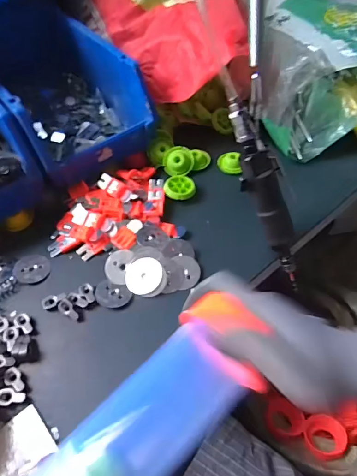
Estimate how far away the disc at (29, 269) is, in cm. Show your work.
Edges: (12, 269), (50, 269)
Real span parallel to the image plane ≈ 5.2 cm
Apparent span = 50 − 12 = 38 px
Focal length ≈ 370 px
Distance = focal length × real span / apparent span = 370 × 5.2 / 38 = 50.6 cm
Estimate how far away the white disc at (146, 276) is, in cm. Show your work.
Edges: (143, 257), (143, 295)
Real span parallel to the image plane ≈ 5.0 cm
Apparent span = 295 − 257 = 38 px
Distance = focal length × real span / apparent span = 370 × 5.0 / 38 = 48.7 cm
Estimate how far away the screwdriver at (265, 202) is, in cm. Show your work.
Edges: (246, 108), (288, 279)
Real span parallel to the image plane ≈ 22.5 cm
Apparent span = √((288 − 246)² + (279 − 108)²) = 176 px
Distance = focal length × real span / apparent span = 370 × 22.5 / 176 = 47.3 cm
